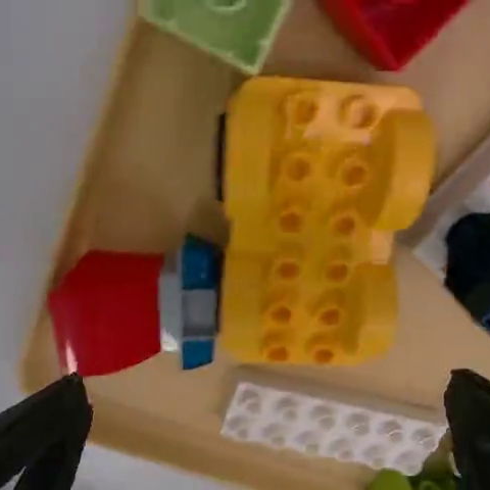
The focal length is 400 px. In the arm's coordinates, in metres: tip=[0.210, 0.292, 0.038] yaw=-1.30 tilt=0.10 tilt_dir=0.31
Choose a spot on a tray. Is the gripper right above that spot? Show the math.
Tray: pixel (167, 133)
Spot straight below the gripper: (269, 321)
Offset right in the image ≈ -0.034 m
Offset up in the image ≈ 0.055 m
Image right, in the arm's axes = (cos(yaw), sin(yaw)) = (cos(-1.30), sin(-1.30)) = (0.267, -0.964)
Image up, in the arm's axes = (-sin(yaw), cos(yaw)) = (0.964, 0.267)
Move = offset right × image right + offset up × image up = -0.034 × (0.267, -0.964) + 0.055 × (0.964, 0.267) = (0.044, 0.047) m
Target = tip + move = (0.210, 0.292) + (0.044, 0.047) = (0.254, 0.339) m
Distance to move = √(0.044² + 0.047²) = 0.064 m
Lined up (within 0.02 m)? 0.064 ≥ 0.02, so no
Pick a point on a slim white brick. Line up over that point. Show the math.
Slim white brick: pixel (330, 424)
Spot straight below the gripper: (269, 321)
Offset right in the image ≈ 0.026 m
Offset up in the image ≈ -0.070 m
Image right, in the arm's axes = (cos(yaw), sin(yaw)) = (cos(-1.30), sin(-1.30)) = (0.267, -0.964)
Image up, in the arm's axes = (-sin(yaw), cos(yaw)) = (0.964, 0.267)
Move = offset right × image right + offset up × image up = 0.026 × (0.267, -0.964) + (-0.070) × (0.964, 0.267) = (-0.061, -0.044) m
Target = tip + move = (0.210, 0.292) + (-0.061, -0.044) = (0.149, 0.248) m
Distance to move = √((-0.061)² + (-0.044)²) = 0.075 m
Already lined up (within 0.02 m)? 0.075 ≥ 0.02, so no
